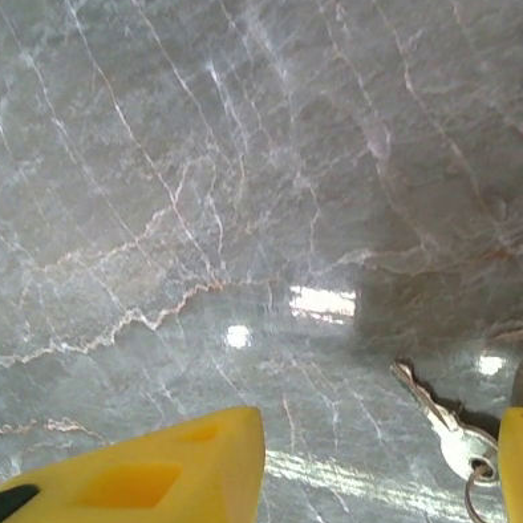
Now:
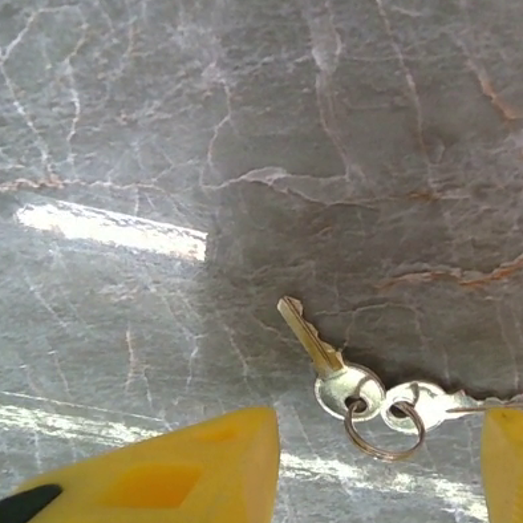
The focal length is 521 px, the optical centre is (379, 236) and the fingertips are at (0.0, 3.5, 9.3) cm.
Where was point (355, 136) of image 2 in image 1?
[420, 209]
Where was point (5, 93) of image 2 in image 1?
[180, 226]
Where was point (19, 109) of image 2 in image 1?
[188, 235]
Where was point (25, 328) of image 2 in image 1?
[219, 399]
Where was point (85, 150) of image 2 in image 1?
[231, 257]
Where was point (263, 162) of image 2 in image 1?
[352, 246]
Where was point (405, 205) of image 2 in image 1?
[483, 265]
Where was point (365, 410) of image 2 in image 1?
[492, 475]
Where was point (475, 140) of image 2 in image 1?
out of view
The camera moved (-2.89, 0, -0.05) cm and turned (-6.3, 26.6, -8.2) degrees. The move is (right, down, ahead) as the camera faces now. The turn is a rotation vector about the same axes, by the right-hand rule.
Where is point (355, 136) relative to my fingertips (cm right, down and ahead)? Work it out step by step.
Same point in image 1: (420, 209)
Lens distortion: small
Without the rotation = (420, 209) rotated by (6.3, -26.6, 8.2) degrees = (175, 134)
Shift in x = 175 - 355 = -180 px
Pixels from centre = 175 - 379 = -204 px
Depth = (focal length * move right - pixels from centre * move ahead) / shift = (521 * (-2.89) - (-204) * (-0.05)) / (-180) = (-1505.69 - 10.2) / (-180) = -1515.89 / (-180) = 8.4 cm
Right of the camera = (x - centre x) * depth / focal length = (355 - 379) * 8.4 / 521 = -0.4 cm
Down from the camera = (y - centre y) * depth / focal length = (136 - 236) * 8.4 / 521 = -1.6 cm
From the fingertips = (right, down, depth) - fingertips = (-0.4, -1.6, 8.4) - (0.0, 3.5, 9.3) = (-0.4, -5.1, -0.9) cm
Would closing now pinch that exact spot? no
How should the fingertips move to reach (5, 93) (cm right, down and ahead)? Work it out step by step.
Same point in image 1: (180, 226)
Lens distortion: small
Without the rotation = (180, 226) rotated by (6.3, -26.6, 8.2) degrees = (-184, 90)
Shift in x = -184 - 5 = -189 px
Pixels from centre = -184 - 379 = -563 px
Depth = (focal length * move right - pixels from centre * move ahead) / shift = (521 * (-2.89) - (-563) * (-0.05)) / (-189) = (-1505.69 - 28.15) / (-189) = -1533.84 / (-189) = 8.1 cm
Right of the camera = (x - centre x) * depth / focal length = (5 - 379) * 8.1 / 521 = -5.8 cm
Down from the camera = (y - centre y) * depth / focal length = (93 - 236) * 8.1 / 521 = -2.2 cm
From the fingertips = (right, down, depth) - fingertips = (-5.8, -2.2, 8.1) - (0.0, 3.5, 9.3) = (-5.8, -5.7, -1.2) cm
Would closing now pinch that exact spot? no
